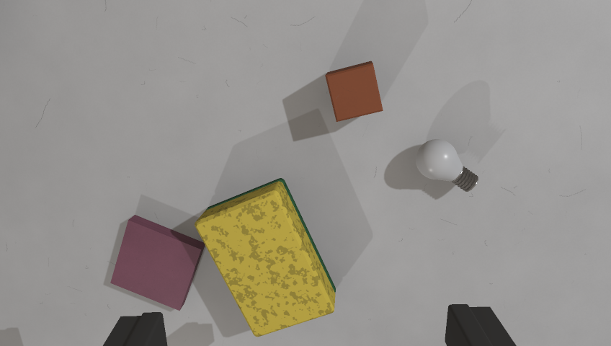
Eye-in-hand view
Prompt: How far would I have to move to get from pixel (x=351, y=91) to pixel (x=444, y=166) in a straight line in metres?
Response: 0.07

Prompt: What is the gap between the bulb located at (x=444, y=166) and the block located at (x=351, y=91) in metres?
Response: 0.03

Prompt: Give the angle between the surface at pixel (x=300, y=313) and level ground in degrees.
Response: 0

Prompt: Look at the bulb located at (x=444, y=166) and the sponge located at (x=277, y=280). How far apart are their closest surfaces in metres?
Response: 0.08

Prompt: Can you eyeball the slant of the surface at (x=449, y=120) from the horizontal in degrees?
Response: 0

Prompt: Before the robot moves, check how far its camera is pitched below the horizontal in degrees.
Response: 72

